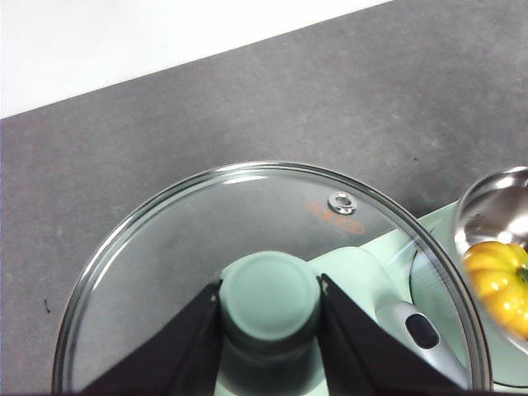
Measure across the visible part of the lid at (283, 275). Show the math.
Actual span ≈ 15.4 cm
Edge pixels: (81, 277), (458, 274)
Span in the image = √((458 − 81)² + (277 − 274)²) = 377 px
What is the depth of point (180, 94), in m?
0.53
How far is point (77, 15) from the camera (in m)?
0.43
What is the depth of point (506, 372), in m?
0.27
